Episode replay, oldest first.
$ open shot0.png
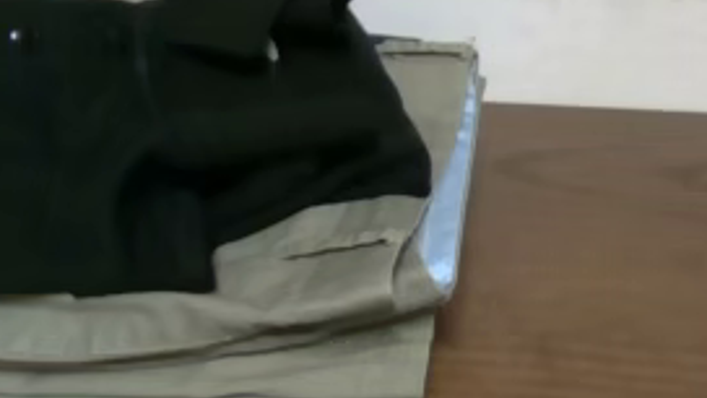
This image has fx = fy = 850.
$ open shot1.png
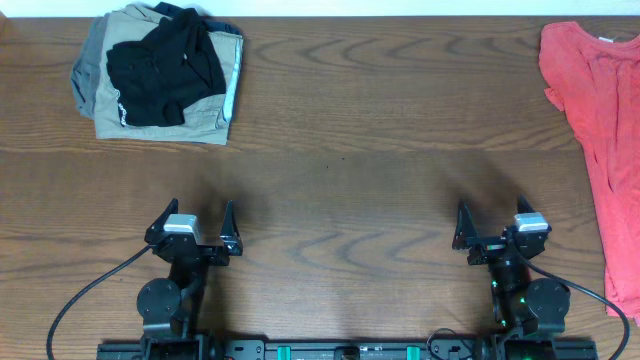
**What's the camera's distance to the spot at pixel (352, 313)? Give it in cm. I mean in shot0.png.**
32.3 centimeters.

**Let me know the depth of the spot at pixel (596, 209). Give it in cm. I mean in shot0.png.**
47.4 centimeters.

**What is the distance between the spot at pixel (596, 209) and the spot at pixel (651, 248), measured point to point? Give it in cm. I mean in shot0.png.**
4.6 centimeters.

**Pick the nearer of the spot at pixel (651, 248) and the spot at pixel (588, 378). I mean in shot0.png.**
The spot at pixel (588, 378).

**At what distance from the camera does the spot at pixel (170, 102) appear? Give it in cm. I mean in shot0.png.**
36.7 centimeters.

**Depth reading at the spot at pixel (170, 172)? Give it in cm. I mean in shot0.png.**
35.1 centimeters.

